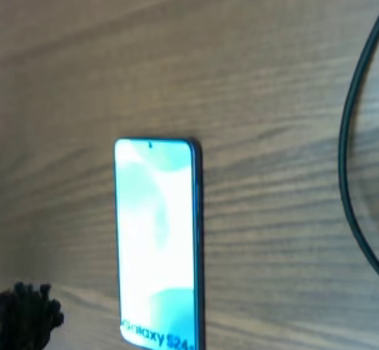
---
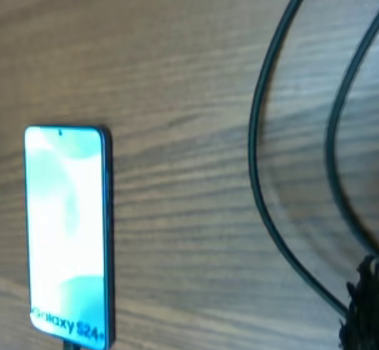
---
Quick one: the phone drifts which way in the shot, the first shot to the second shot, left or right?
left

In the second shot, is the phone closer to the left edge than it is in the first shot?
yes

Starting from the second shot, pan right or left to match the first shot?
left

